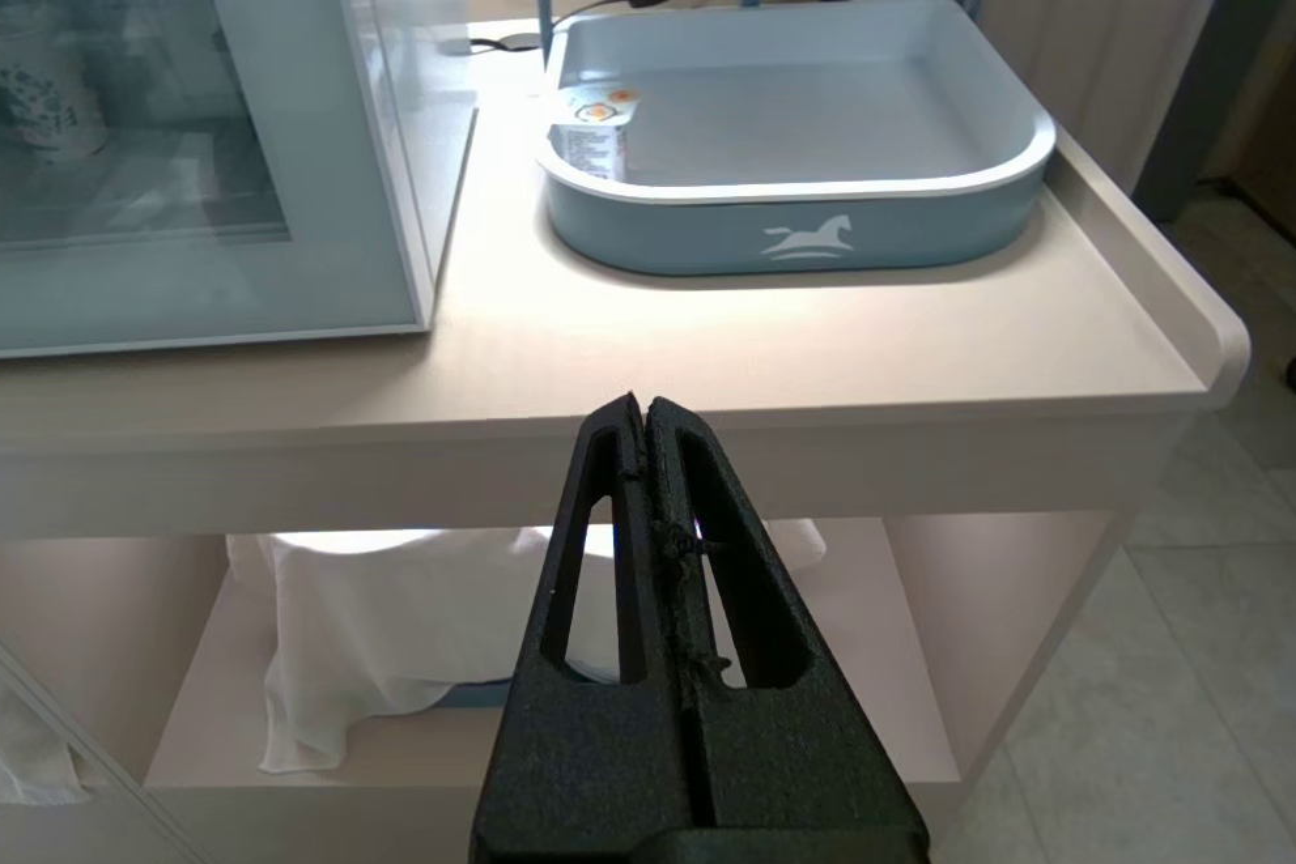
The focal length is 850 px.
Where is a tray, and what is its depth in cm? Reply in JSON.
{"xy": [794, 211], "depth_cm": 53.5}
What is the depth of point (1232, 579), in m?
1.42
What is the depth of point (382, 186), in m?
0.46
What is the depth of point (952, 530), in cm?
83.9
